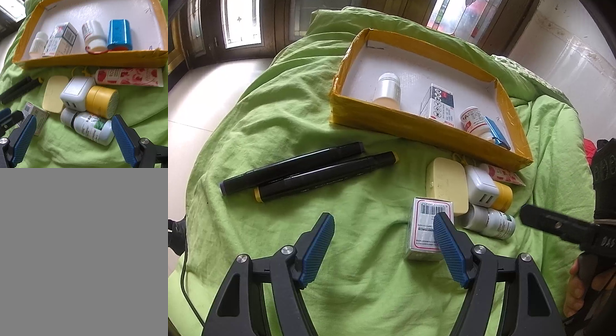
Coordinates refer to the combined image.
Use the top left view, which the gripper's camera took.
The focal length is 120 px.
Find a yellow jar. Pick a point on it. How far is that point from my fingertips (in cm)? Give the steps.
Where the fingertips would meet: pixel (73, 118), depth: about 12.9 cm
Yellow jar: pixel (102, 101), depth: about 13.9 cm
Ahead = object depth - fingertip depth = 13.9 - 12.9 = 1.0 cm
Right of the fingertips: about 3.4 cm
Down from the fingertips: about -1.8 cm
Straight-line distance = sqrt(ahead^2 + right^2 + down^2) = sqrt(1.0^2 + 3.4^2 + (-1.8)^2) = 4.0 cm
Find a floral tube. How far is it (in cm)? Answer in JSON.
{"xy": [128, 76], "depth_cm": 14.3}
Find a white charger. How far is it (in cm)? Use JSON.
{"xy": [77, 93], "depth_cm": 15.5}
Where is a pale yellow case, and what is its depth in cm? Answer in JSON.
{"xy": [53, 94], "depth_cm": 19.6}
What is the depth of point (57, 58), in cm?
18.7
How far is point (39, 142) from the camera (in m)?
0.185
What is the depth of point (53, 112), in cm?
19.9
